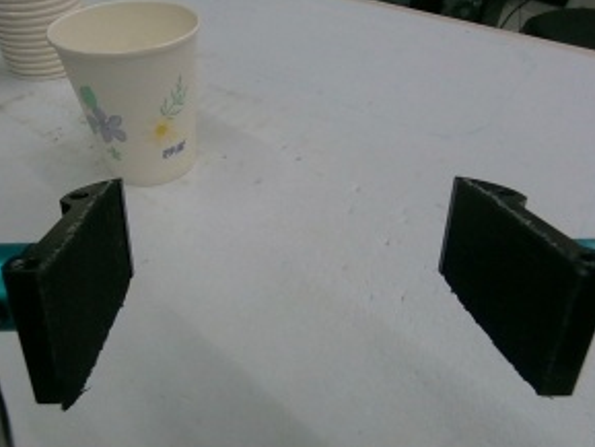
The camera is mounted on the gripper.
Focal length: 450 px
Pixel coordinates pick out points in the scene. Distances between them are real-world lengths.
how far the spot at column 60, row 124 from the spot at column 427, row 410
Round it.
~0.28 m.
How far is it from the spot at column 58, row 310 over to the spot at column 451, row 398? Round it.
~0.14 m.
Need to know the nearer one: the spot at column 116, row 91 or the spot at column 60, row 124.
The spot at column 116, row 91.
What's the distance to the spot at column 451, row 398 from the camera position? Round it.
~0.17 m.
For this image, determine the depth of the spot at column 97, row 369. Round it.
~0.16 m.
Tell me the distance from the camera to the spot at column 58, row 310. Round it.
~0.07 m.
